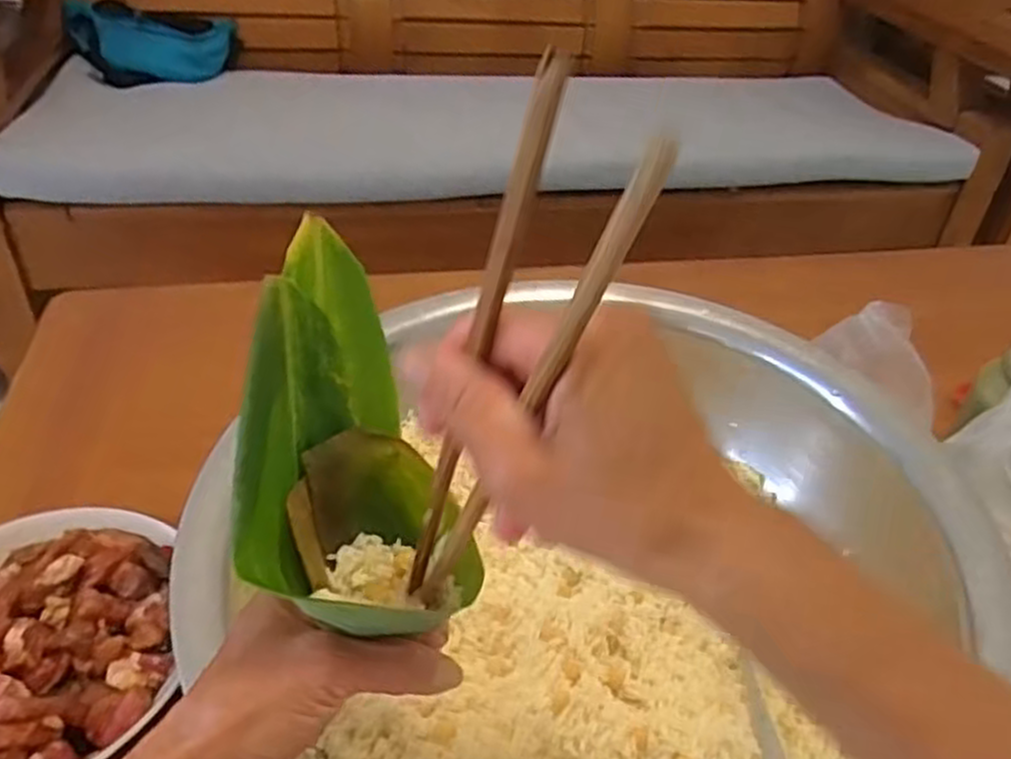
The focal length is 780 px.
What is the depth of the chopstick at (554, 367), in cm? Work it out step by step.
Opposite edges: (671, 135), (425, 604)
Actual size ≈ 16.0 cm
Size in pixels = √((671 − 425)² + (604 − 135)²) = 530 px
Distance = focal length × actual size / size in pixels = 780 × 16.0 / 530 = 23.5 cm
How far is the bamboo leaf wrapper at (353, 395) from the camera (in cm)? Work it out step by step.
Opposite edges: (302, 218), (459, 609)
Actual size ≈ 16.1 cm
Size in pixels = √((459 − 302)² + (609 − 218)²) = 421 px
Distance = focal length × actual size / size in pixels = 780 × 16.1 / 421 = 29.8 cm
